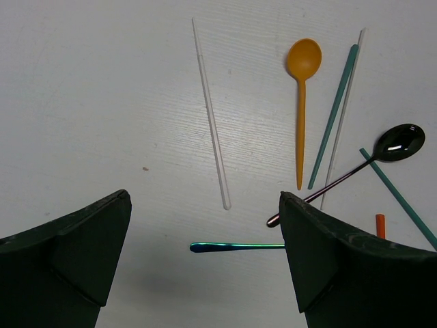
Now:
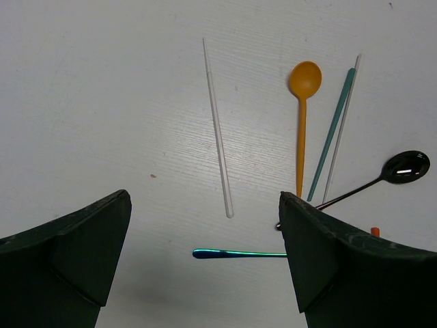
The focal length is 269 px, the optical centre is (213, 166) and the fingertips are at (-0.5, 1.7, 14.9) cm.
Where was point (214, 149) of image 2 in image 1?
[209, 138]
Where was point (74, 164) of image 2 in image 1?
[62, 159]
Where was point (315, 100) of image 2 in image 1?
[315, 81]
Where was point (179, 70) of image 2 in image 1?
[168, 54]
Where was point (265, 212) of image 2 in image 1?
[264, 202]
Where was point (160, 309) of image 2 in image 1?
[160, 303]
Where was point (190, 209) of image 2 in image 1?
[186, 202]
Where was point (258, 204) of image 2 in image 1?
[256, 194]
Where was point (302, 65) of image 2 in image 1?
[300, 44]
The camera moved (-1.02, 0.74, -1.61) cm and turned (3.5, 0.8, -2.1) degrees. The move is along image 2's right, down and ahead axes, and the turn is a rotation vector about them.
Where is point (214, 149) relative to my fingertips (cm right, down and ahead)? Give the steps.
In image 1: (209, 138)
Lens distortion: small
With the camera's turn undone = (209, 138) rotated by (-3.5, -0.8, 2.1) degrees = (206, 154)
Parallax in x = 206 − 214 = -8 px, too small to triangulate
Estimated depth ≈ 33.4 cm
Right of the camera = (x − centre x) × depth ÷ focal length = (214 − 213) × 33.4 ÷ 269 = 0.1 cm
Down from the camera = (y − centre y) × depth ÷ focal length = (149 − 166) × 33.4 ÷ 269 = -2.1 cm
Offset = (right, down, depth) − fingertips = (0.1, -2.1, 33.4) − (-0.5, 1.7, 14.9) = (0.6, -3.8, 18.5) cm
Between the fingers? no
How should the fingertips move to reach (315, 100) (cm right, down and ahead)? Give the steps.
In image 1: (315, 81)
Lens distortion: small
With the camera's turn undone = (315, 81) rotated by (-3.5, -0.8, 2.1) degrees = (312, 103)
Parallax in x = 312 − 315 = -3 px, too small to triangulate
Estimated depth ≈ 35.1 cm
Right of the camera ≈ 13.5 cm
Down from the camera ≈ -8.6 cm
Offset = (right, down, depth) − fingertips = (13.5, -8.6, 35.1) − (-0.5, 1.7, 14.9) = (14.0, -10.3, 20.2) cm
Between the fingers? no
